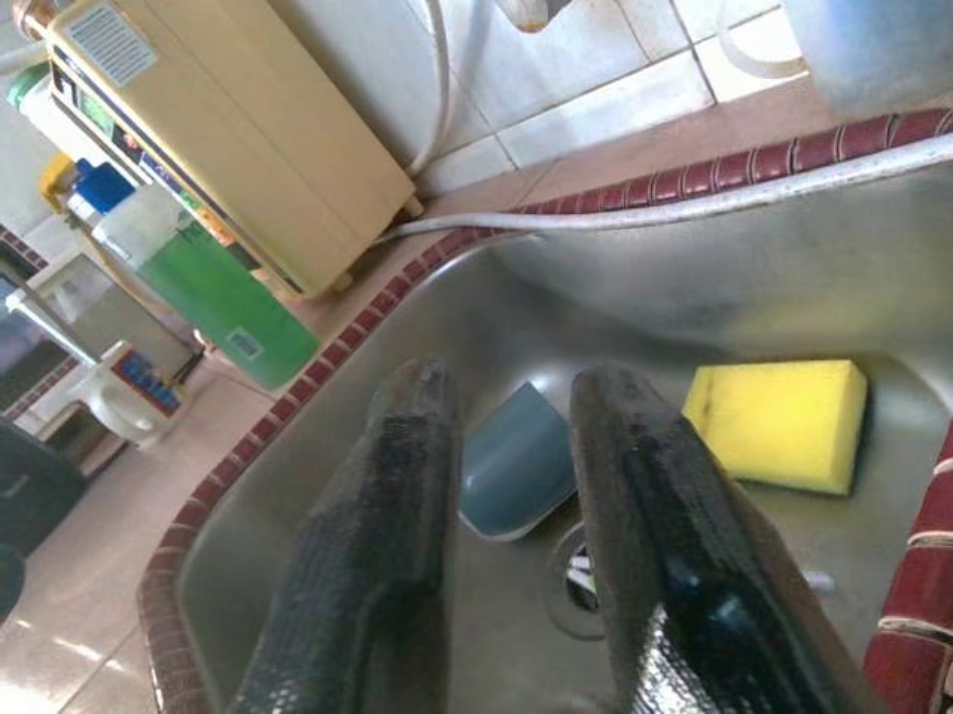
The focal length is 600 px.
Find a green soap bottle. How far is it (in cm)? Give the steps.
Position in the image: (164, 244)
Edge pixels: (120, 204), (299, 368)
Size in pixels = √((299 - 120)² + (368 - 204)²) = 243 px
True size ≈ 17.0 cm
Depth = focal length × true size / size in pixels = 600 × 17.0 / 243 = 42.0 cm
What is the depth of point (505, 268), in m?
0.451
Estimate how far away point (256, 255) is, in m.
0.502
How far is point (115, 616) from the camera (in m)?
0.354
